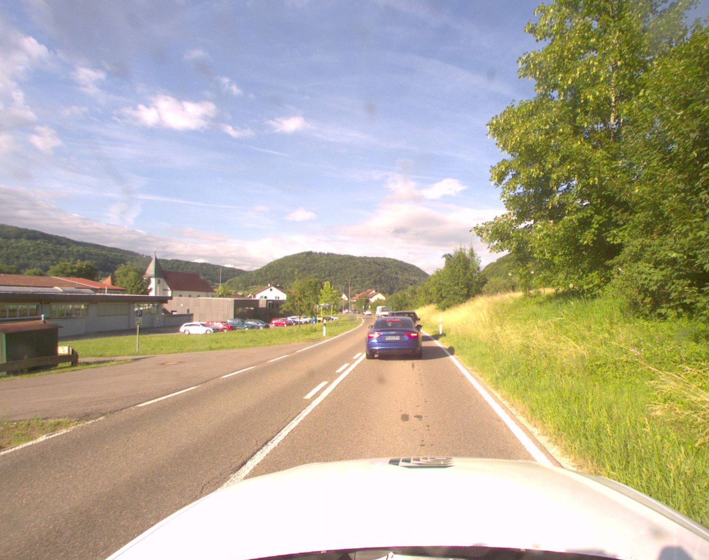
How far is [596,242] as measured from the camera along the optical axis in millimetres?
13054

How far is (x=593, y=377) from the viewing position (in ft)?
23.3

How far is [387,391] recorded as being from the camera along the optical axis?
735 centimetres

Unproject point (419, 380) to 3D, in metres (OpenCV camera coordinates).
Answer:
(1.47, 2.19, 8.32)

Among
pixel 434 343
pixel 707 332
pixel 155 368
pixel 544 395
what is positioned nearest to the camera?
pixel 544 395

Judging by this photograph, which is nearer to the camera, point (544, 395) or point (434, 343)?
point (544, 395)

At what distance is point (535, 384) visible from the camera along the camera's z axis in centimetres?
617

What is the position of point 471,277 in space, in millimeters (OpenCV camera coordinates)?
(14190, -261, 44995)

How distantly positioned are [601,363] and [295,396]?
20.2 feet

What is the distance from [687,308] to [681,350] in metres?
2.65

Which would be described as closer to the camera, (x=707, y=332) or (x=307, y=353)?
(x=707, y=332)

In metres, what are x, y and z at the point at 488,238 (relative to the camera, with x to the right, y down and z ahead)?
(6.10, -1.84, 16.92)

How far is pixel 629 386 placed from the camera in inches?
250

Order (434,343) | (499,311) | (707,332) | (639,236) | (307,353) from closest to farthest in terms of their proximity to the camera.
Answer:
(707,332), (639,236), (307,353), (434,343), (499,311)

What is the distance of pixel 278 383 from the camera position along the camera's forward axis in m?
8.70

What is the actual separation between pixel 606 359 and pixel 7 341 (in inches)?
783

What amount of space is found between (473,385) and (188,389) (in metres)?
5.75

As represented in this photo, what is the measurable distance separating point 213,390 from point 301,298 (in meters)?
42.7

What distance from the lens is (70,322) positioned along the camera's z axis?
165ft

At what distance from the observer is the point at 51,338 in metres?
18.9

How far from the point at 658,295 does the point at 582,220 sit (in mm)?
4817

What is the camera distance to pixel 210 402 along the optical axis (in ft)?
23.0
